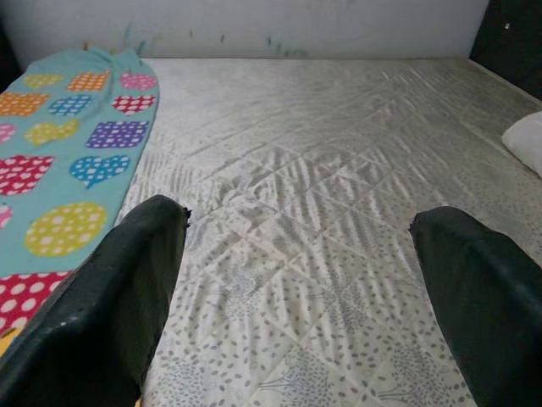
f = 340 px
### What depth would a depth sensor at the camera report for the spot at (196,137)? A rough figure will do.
I'd estimate 88 cm.

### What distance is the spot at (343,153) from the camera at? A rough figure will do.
Estimated at 84 cm.

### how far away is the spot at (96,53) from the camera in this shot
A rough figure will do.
Estimated at 126 cm.

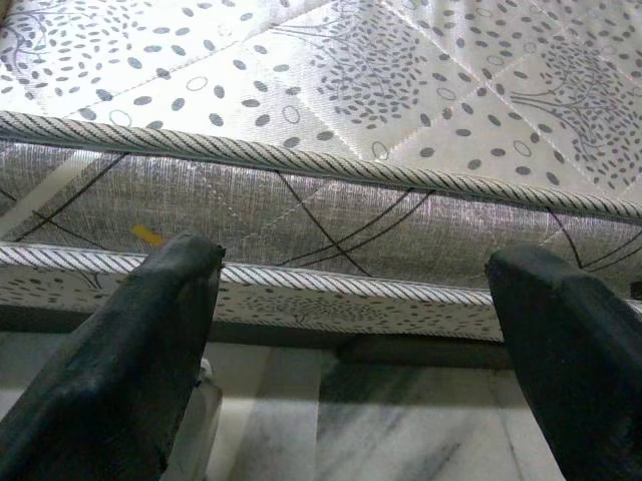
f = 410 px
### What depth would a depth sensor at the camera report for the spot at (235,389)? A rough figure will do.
I'd estimate 53 cm.

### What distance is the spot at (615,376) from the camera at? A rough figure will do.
Estimated at 6 cm.

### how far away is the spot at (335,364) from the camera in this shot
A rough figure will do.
Estimated at 58 cm.

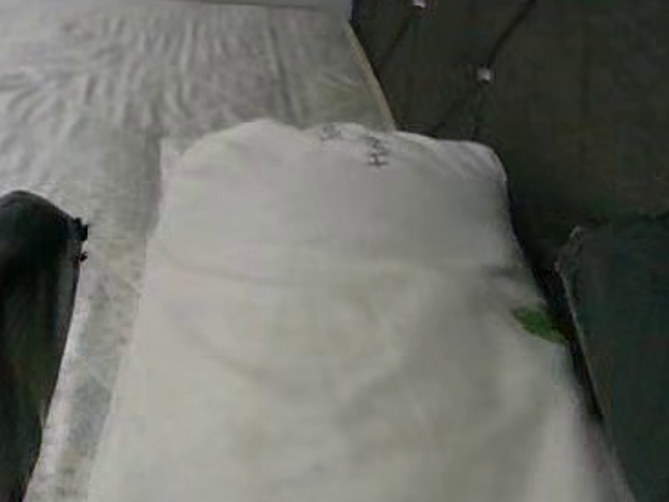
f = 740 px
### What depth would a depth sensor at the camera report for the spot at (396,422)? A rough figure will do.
I'd estimate 40 cm.

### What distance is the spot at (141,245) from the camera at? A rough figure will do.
Estimated at 75 cm.

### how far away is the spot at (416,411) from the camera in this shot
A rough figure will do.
Estimated at 41 cm.

